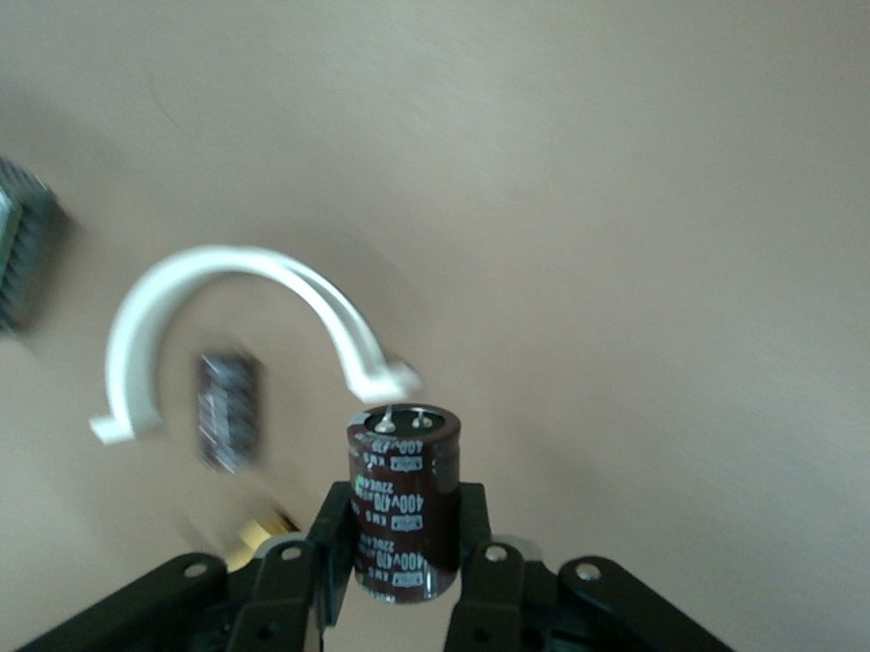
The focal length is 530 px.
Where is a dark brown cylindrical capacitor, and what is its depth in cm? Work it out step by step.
Pixel: (403, 444)
Edges: (404, 405), (404, 602)
Apparent size = 602 - 405 = 197 px
Real size ≈ 5.3 cm
Distance from the camera = focal length × real size / apparent size = 530 × 5.3 / 197 = 14.3 cm
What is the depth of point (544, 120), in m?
0.252
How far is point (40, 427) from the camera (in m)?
0.355
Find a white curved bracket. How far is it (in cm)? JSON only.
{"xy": [177, 277], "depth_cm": 29.0}
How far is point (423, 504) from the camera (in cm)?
13.6
